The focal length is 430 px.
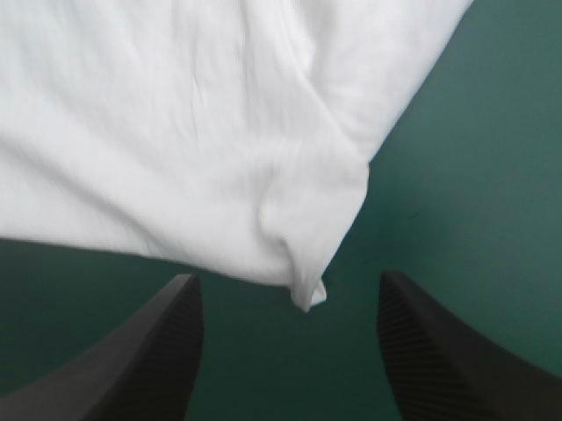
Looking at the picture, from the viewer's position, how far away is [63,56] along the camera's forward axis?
225 millimetres

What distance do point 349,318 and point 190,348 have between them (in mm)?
123

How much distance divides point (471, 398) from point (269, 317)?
6.50 inches

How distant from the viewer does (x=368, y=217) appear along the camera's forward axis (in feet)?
0.69

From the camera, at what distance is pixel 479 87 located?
0.631 ft

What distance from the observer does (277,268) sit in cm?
20.7

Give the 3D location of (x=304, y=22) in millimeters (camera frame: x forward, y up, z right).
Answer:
(194, 75, 11)

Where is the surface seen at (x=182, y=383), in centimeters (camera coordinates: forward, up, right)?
(10.4, -4.6, -2.3)

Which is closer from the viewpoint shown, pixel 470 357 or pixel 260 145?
pixel 470 357

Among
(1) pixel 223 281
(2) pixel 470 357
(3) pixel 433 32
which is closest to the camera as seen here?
(2) pixel 470 357

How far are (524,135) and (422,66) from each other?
0.05 metres

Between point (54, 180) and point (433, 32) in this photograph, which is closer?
point (433, 32)

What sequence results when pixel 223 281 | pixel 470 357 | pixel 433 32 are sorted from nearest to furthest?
pixel 470 357 < pixel 433 32 < pixel 223 281

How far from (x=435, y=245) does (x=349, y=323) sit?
0.187 feet

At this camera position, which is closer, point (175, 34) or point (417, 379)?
point (417, 379)

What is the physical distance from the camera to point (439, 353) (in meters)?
0.08

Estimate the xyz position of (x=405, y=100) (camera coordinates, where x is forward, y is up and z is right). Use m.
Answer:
(0.195, 0.040, 0.056)

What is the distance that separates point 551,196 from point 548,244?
0.072 ft

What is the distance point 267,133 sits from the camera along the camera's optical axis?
208 millimetres

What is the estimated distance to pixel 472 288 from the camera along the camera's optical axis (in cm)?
20.4

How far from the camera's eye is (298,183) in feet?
0.66

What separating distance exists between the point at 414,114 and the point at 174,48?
0.390 ft

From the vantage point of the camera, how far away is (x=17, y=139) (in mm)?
237
